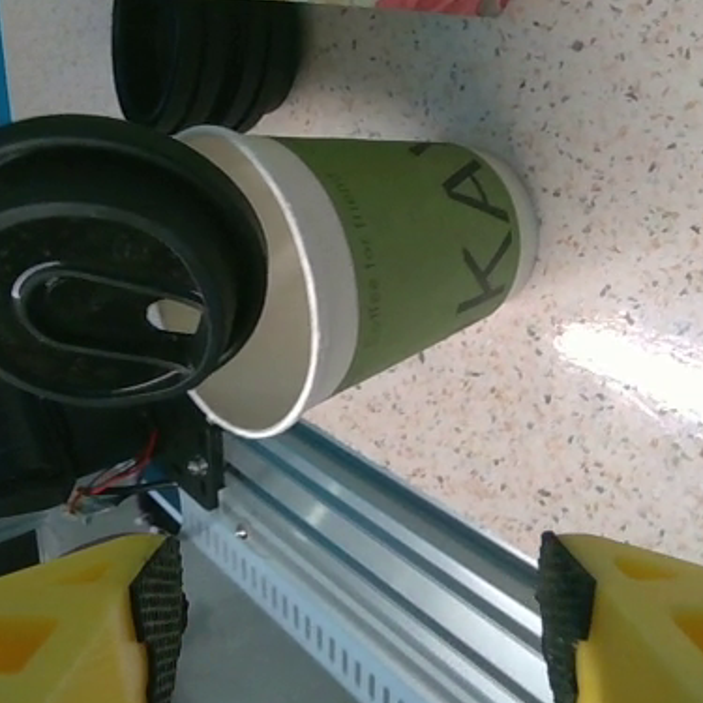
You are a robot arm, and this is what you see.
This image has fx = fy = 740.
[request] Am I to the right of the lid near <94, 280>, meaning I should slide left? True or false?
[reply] true
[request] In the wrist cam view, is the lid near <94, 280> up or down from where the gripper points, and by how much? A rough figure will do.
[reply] 3 millimetres up
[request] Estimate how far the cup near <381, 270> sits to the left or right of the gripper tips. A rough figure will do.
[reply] 7 millimetres to the right
